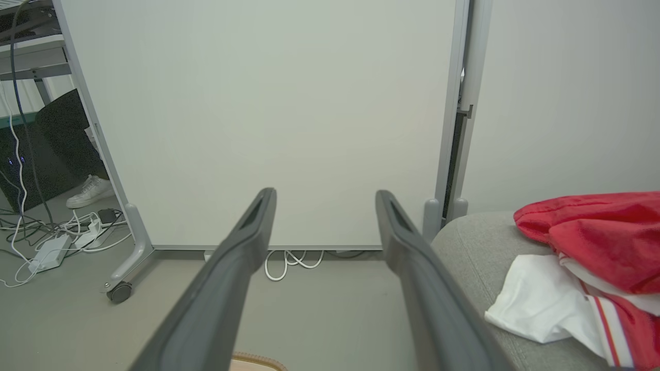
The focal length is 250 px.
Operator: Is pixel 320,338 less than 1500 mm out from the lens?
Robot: yes
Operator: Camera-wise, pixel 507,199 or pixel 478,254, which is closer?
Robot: pixel 478,254
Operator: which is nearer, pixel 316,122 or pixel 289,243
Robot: pixel 316,122
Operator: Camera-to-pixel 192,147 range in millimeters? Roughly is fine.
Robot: ~723 mm
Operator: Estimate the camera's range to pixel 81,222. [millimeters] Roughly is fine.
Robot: ~1110 mm
